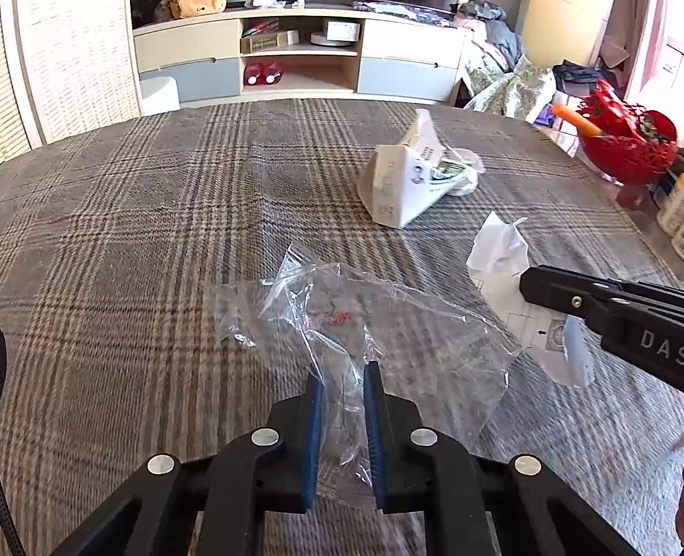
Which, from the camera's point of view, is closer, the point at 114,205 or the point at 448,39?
the point at 114,205

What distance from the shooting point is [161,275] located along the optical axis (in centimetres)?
21.0

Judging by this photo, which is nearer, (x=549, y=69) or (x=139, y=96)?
(x=139, y=96)

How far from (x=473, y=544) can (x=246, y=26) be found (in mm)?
1596

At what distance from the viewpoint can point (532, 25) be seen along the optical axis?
3.978 ft

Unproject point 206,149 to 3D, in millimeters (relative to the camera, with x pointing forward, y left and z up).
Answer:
(326, 145, 138)

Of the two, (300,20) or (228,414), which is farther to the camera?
(300,20)

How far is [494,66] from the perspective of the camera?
1341 millimetres

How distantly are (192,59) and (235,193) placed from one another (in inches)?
49.95

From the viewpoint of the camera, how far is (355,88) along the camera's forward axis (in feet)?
4.372

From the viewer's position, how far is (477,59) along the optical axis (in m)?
1.305

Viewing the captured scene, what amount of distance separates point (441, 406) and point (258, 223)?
7.02 inches

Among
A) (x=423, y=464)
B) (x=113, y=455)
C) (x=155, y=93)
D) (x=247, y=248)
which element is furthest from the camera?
(x=155, y=93)

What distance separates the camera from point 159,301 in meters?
0.196

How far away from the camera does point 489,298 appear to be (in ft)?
0.579

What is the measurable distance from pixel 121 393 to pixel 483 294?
212mm

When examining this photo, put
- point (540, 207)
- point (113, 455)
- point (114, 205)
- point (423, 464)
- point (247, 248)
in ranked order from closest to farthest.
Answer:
point (423, 464) < point (113, 455) < point (247, 248) < point (114, 205) < point (540, 207)

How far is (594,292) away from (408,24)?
1449mm

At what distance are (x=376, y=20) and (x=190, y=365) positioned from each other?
4.715 feet

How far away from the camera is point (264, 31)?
113.9 cm

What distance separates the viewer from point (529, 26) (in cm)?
123.0

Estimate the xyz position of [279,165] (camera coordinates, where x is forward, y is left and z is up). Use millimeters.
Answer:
(309, 60, 108)

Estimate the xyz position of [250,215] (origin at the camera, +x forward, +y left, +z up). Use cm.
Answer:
(25.4, 7.1, 4.9)
